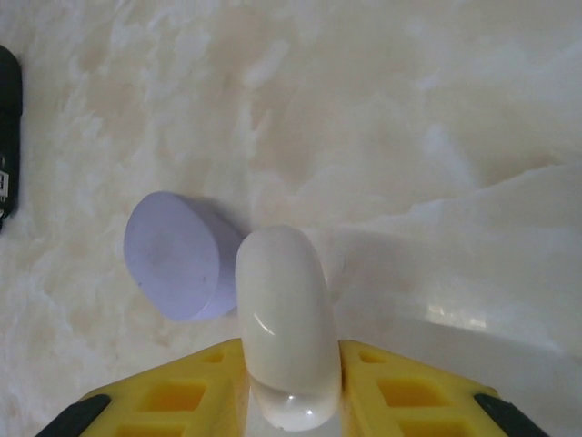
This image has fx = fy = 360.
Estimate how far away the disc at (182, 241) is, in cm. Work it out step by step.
Physical size ~ 4.7 cm
Opposite edges: (175, 320), (186, 198)
Size in the image = sqrt((186 - 175)**2 + (320 - 198)**2) = 122 px
Distance from the camera = focal length * physical size / size in the image = 360 * 4.7 / 122 = 13.9 cm
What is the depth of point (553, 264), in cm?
9.7
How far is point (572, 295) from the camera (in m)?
0.094
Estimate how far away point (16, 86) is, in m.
0.286
